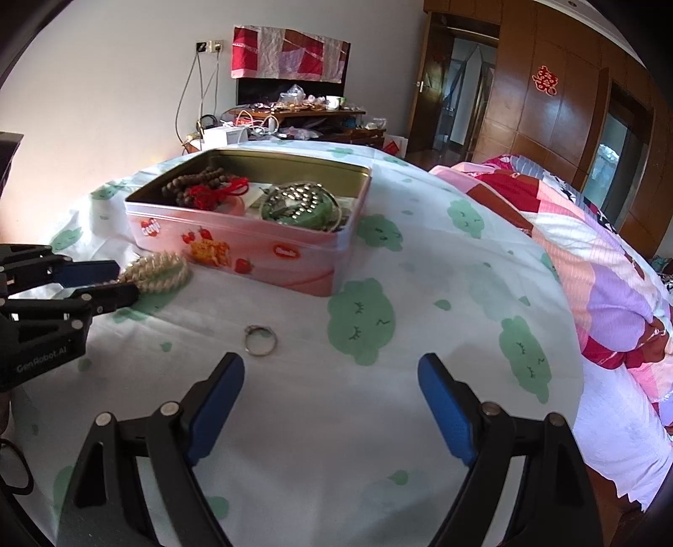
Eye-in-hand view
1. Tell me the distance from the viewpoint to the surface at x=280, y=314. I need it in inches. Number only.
6.1
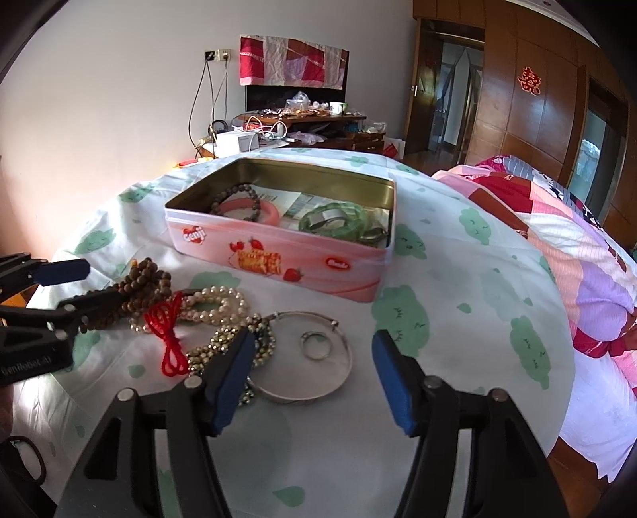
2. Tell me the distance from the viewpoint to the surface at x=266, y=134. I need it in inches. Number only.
47.7
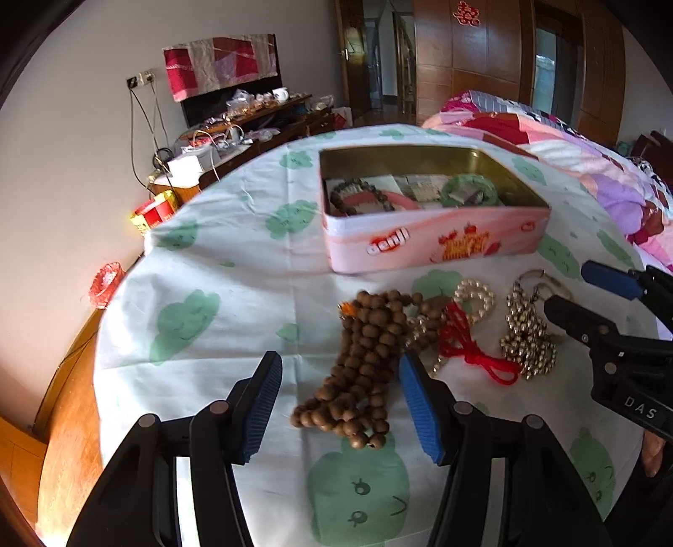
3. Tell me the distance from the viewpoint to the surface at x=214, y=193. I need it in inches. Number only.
11.3
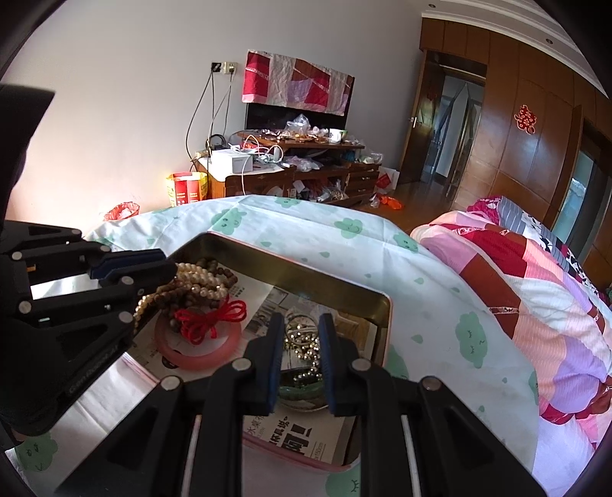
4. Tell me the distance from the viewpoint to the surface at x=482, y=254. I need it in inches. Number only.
16.7
